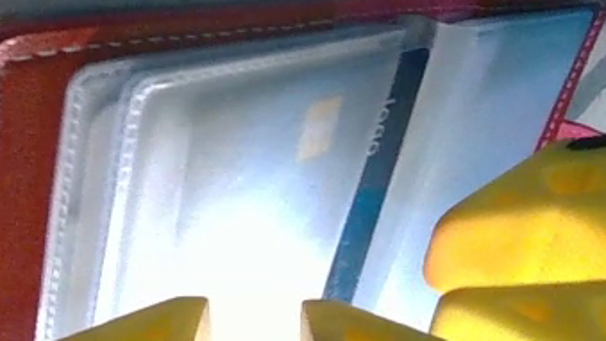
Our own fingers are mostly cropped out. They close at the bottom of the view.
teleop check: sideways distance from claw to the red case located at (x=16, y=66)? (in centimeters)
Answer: left: 2.6 centimeters
